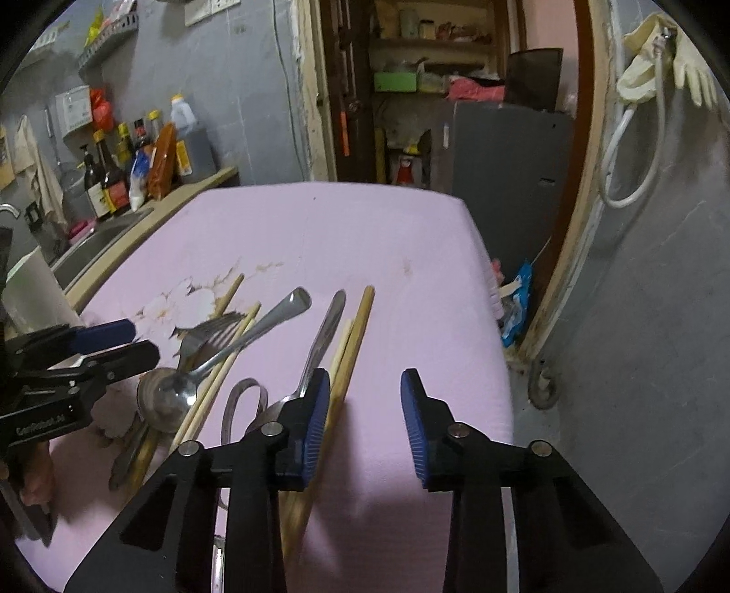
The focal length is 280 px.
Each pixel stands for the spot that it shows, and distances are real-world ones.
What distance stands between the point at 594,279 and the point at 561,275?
0.377ft

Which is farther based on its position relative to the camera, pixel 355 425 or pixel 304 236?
pixel 304 236

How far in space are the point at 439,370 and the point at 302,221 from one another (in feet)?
0.783

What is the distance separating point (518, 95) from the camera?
2.817ft

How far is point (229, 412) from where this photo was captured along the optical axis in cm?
15.2

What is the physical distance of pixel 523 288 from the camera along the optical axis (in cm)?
95.2

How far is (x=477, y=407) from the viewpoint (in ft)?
0.468

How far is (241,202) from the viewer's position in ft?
1.269

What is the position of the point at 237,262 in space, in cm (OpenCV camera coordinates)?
(-13.0, -4.5, 27.0)

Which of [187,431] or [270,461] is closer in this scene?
[270,461]

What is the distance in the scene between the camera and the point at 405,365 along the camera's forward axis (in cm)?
17.0

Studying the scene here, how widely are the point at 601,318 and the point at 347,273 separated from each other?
0.798m

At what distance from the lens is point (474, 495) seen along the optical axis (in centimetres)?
5.2

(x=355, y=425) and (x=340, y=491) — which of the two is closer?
(x=340, y=491)

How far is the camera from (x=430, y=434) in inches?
3.03

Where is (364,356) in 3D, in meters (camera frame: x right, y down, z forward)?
(0.001, 0.033, 0.177)

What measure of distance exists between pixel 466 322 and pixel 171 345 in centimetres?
23.4
